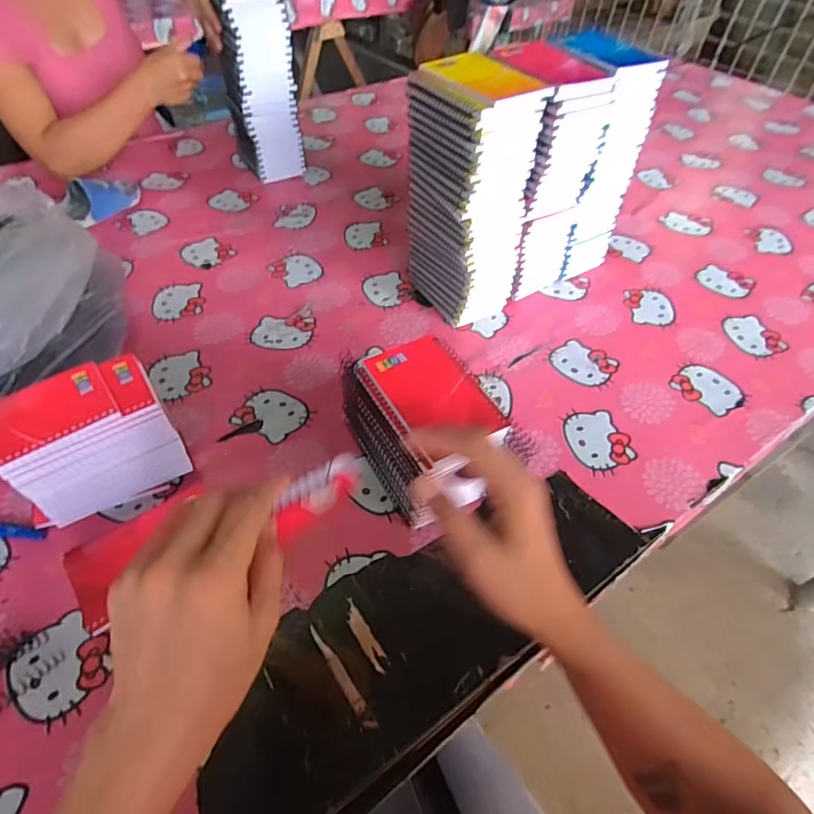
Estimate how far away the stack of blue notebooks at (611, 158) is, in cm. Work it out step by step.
Opposite edges: (593, 29), (598, 266)
Actual size ≈ 32.9 cm
Apparent size = √((598 - 593)² + (266 - 29)²) = 237 px
Focal length ≈ 500 px
Distance = focal length · actual size / apparent size = 500 · 32.9 / 237 = 69.4 cm
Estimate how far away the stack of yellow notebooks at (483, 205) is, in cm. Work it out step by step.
Opposite edges: (499, 61), (444, 321)
Actual size ≈ 34.2 cm
Apparent size = √((499 - 444)² + (321 - 61)²) = 266 px
Distance = focal length · actual size / apparent size = 500 · 34.2 / 266 = 64.3 cm
